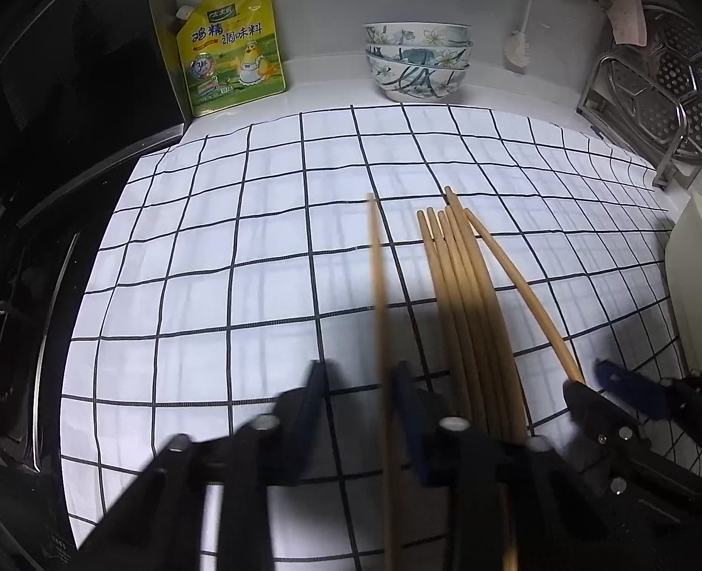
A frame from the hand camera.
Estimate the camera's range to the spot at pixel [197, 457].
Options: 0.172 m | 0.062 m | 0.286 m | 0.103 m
0.062 m
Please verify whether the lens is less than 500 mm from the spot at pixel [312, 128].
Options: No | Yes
Yes
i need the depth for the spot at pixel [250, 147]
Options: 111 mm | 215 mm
215 mm
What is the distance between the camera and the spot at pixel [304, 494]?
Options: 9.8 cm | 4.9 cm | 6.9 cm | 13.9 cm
9.8 cm
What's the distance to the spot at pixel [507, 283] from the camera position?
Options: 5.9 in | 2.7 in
5.9 in
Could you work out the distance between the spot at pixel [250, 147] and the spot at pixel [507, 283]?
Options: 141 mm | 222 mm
222 mm
